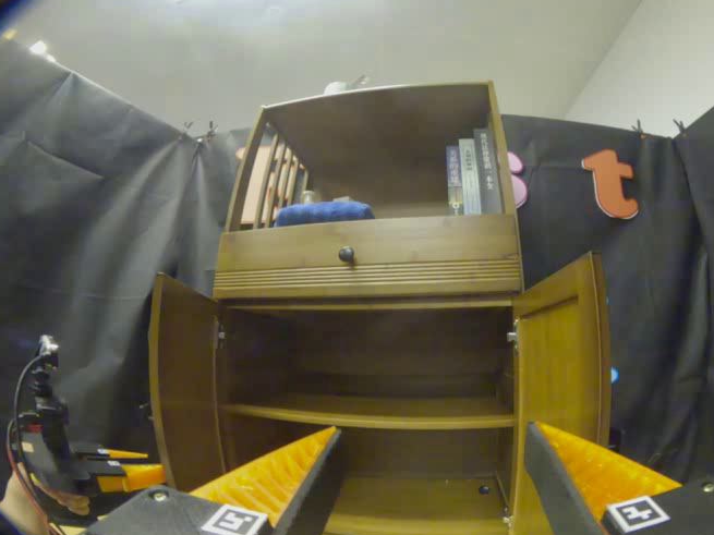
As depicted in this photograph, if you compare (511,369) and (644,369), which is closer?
(511,369)

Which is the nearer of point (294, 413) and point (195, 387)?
point (195, 387)

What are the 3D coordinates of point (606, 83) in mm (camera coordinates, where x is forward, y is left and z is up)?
(1524, -1506, 1423)

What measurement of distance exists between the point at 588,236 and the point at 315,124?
2.855 ft

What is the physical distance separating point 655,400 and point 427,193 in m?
0.98

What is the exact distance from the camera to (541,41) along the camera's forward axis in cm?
161.4

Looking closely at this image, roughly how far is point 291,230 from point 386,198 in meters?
0.48

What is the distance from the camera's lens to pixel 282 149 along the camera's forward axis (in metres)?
0.96

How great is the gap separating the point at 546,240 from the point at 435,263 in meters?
0.55

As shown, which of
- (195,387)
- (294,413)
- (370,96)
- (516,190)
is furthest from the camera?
(516,190)

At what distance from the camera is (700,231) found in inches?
27.90

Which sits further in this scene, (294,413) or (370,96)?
(370,96)

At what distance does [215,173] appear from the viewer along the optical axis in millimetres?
1173

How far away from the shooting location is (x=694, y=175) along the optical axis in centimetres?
73.1

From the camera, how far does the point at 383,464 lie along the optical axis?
78.2cm

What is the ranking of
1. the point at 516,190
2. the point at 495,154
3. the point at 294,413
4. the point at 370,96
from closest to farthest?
1. the point at 294,413
2. the point at 495,154
3. the point at 370,96
4. the point at 516,190

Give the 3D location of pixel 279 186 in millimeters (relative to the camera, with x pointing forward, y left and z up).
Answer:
(991, 235, 268)

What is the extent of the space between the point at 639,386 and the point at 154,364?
110.9 centimetres

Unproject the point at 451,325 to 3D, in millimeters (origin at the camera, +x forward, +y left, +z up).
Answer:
(826, -232, -163)

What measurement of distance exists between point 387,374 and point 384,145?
0.72 m

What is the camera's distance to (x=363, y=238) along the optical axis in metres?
0.59

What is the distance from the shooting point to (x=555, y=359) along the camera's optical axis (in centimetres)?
31.8

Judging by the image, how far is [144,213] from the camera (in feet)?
3.13
